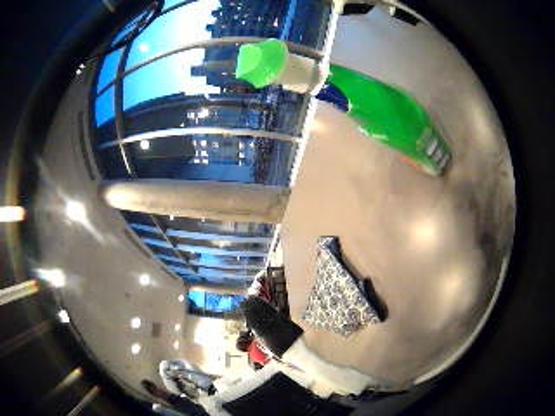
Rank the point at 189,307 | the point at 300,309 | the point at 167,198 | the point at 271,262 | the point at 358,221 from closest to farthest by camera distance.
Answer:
the point at 358,221 → the point at 300,309 → the point at 167,198 → the point at 271,262 → the point at 189,307

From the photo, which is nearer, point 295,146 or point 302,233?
point 302,233

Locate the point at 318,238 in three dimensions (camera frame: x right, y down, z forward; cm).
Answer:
(15.7, 12.6, 47.4)

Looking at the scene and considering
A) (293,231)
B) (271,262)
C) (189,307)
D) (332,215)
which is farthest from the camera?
(189,307)

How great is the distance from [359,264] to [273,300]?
5.097 feet

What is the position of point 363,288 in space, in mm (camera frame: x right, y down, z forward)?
(180, 174, 210)

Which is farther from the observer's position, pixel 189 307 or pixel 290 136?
pixel 189 307

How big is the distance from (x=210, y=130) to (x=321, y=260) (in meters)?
1.93

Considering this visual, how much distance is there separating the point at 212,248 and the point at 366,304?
4.47m

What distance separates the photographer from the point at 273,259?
2970mm

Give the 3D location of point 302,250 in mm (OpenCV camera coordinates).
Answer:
(127, 222, 615)

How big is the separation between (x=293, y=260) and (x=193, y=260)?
5.08 metres

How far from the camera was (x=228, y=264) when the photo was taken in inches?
177.72

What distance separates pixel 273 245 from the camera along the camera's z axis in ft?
10.67

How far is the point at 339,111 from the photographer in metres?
0.37

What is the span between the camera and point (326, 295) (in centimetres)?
29.6

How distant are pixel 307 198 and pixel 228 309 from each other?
22.953 ft

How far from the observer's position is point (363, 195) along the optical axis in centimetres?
27.8

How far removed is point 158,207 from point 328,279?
228.0 cm

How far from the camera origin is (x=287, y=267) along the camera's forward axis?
32.79 inches

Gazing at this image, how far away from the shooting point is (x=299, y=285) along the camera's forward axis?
595 mm

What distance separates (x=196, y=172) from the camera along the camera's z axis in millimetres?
3264
